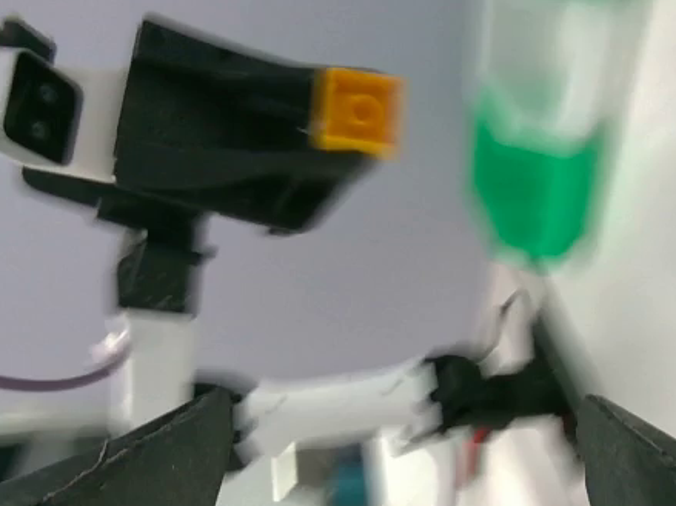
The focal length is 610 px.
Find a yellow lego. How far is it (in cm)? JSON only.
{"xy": [354, 113], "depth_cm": 25.4}
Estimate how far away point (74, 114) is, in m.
0.281
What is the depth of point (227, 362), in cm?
96.3
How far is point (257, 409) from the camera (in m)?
0.601
